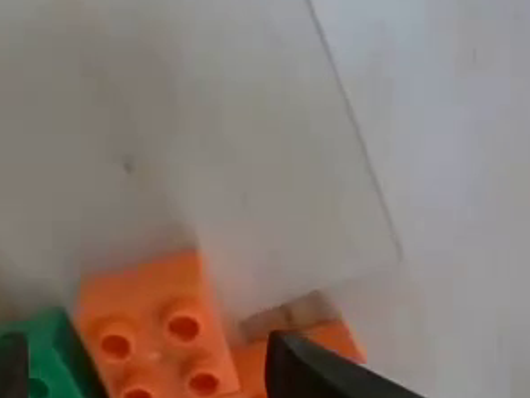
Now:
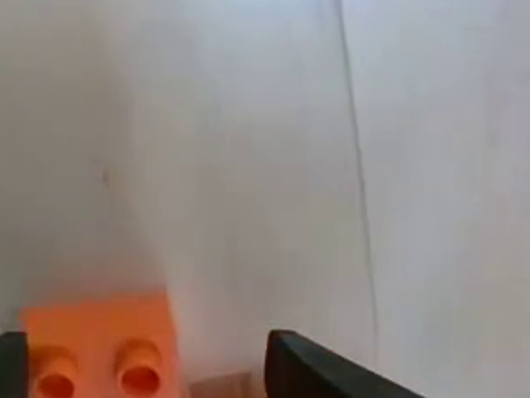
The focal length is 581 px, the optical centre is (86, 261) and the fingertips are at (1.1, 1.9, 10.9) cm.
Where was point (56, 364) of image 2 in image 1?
[110, 327]
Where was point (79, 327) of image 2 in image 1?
[124, 294]
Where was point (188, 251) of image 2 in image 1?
[212, 212]
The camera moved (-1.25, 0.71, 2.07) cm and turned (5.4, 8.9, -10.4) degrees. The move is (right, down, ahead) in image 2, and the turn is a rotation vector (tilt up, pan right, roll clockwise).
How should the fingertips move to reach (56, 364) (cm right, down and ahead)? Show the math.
Same point in image 1: (110, 327)
Lens distortion: small
With the camera's turn undone = (110, 327) rotated by (-5.4, -8.9, 10.4) degrees = (2, 379)
Shift in x = 2 - 56 = -54 px
Pixels from centre = 2 - 86 = -84 px
Depth = (focal length * move right - pixels from centre * move ahead) / shift = (581 * (-1.25) - (-84) * 2.07) / (-54) = (-726.25 - (-173.88)) / (-54) = -552.37 / (-54) = 10.2 cm
Right of the camera = (x - centre x) * depth / focal length = (56 - 86) * 10.2 / 581 = -0.5 cm
Down from the camera = (y - centre y) * depth / focal length = (364 - 261) * 10.2 / 581 = 1.8 cm
Offset = (right, down, depth) - fingertips = (-0.5, 1.8, 10.2) - (1.1, 1.9, 10.9) = (-1.6, -0.1, -0.7) cm
Between the fingers? yes
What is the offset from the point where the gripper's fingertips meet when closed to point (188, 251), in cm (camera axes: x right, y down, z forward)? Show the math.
Same point in image 1: (212, 212)
Lens distortion: small
With the camera's turn undone = (212, 212) rotated by (-5.4, -8.9, 10.4) degrees = (122, 282)
Shift in x = 122 - 188 = -66 px
Pixels from centre = 122 - 86 = 36 px
Depth = (focal length * move right - pixels from centre * move ahead) / shift = (581 * (-1.25) - 36 * 2.07) / (-66) = (-726.25 - 74.52) / (-66) = -800.77 / (-66) = 12.1 cm
Right of the camera = (x - centre x) * depth / focal length = (188 - 86) * 12.1 / 581 = 2.1 cm
Down from the camera = (y - centre y) * depth / focal length = (251 - 261) * 12.1 / 581 = -0.2 cm
Offset = (right, down, depth) - fingertips = (2.1, -0.2, 12.1) - (1.1, 1.9, 10.9) = (1.0, -2.1, 1.2) cm
Between the fingers? no
